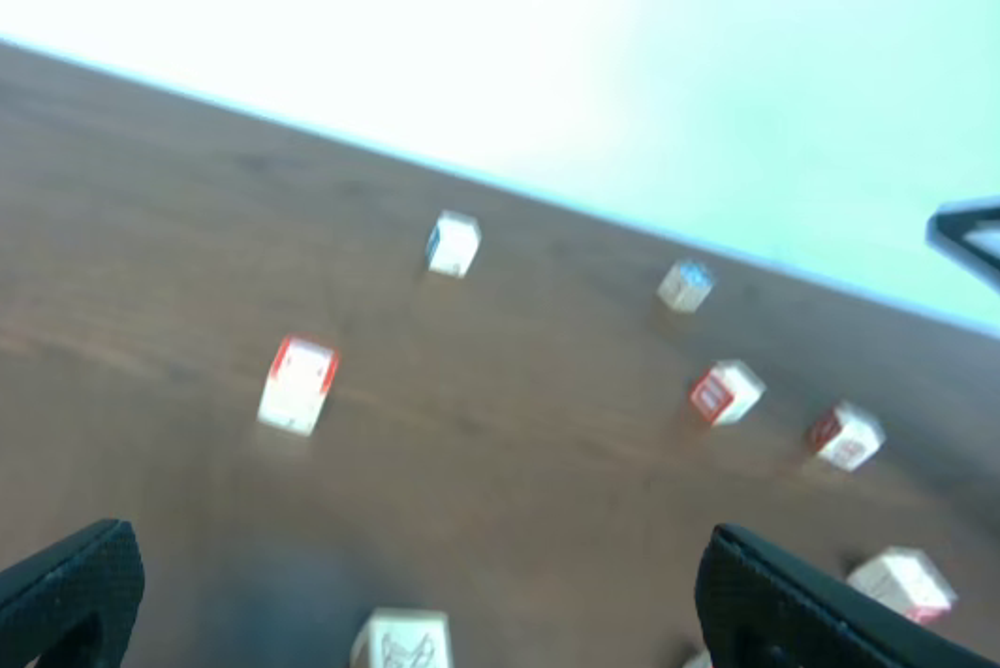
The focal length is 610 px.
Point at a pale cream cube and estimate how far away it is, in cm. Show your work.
Pixel: (405, 646)
Edge pixels: (354, 642), (450, 642)
Apparent size = 450 - 354 = 96 px
Physical size ≈ 3.6 cm
Distance from the camera = focal length * physical size / apparent size = 610 * 3.6 / 96 = 22.9 cm
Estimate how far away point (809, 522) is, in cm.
40.7
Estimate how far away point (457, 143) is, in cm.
63.3
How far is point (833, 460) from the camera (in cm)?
46.8
